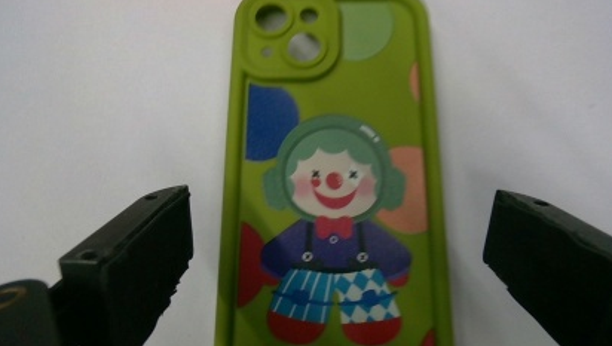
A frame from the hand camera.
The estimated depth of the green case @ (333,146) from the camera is 11.5 centimeters.
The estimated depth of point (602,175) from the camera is 12.0 centimeters.
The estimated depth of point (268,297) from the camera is 10.6 centimeters.
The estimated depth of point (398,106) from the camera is 11.8 centimeters.
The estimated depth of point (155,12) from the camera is 14.2 centimeters.
